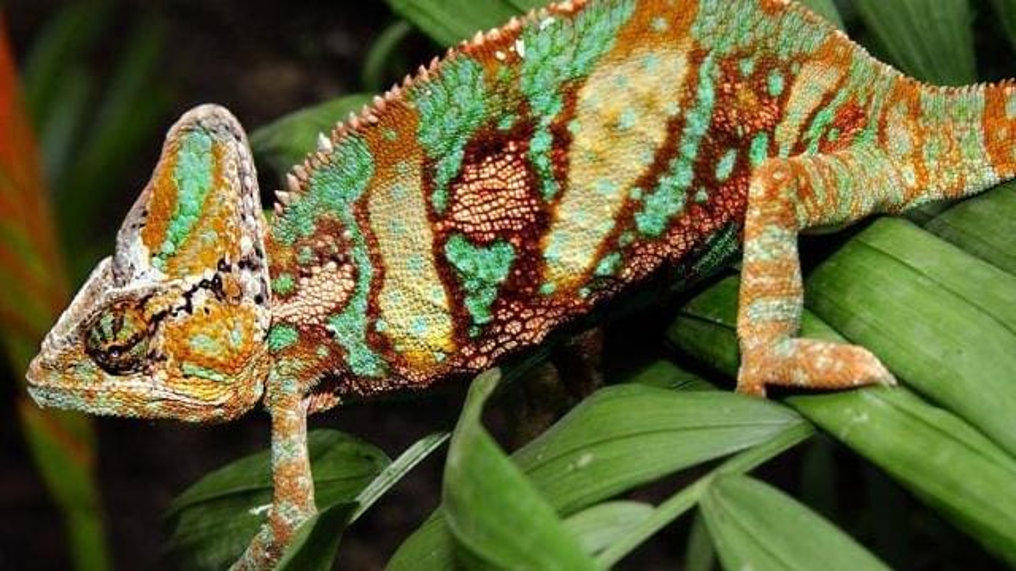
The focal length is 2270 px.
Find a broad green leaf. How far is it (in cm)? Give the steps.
Location: (642, 440)
Edges: (524, 468), (791, 411)
Span in the image = √((791 − 524)² + (468 − 411)²) = 273 px
True span ≈ 6.4 cm
Distance = focal length × true span ÷ span in the image = 2270 × 6.4 ÷ 273 = 53.2 cm
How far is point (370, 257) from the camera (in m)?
0.64
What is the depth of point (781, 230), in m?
0.59
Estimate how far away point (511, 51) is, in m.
0.60
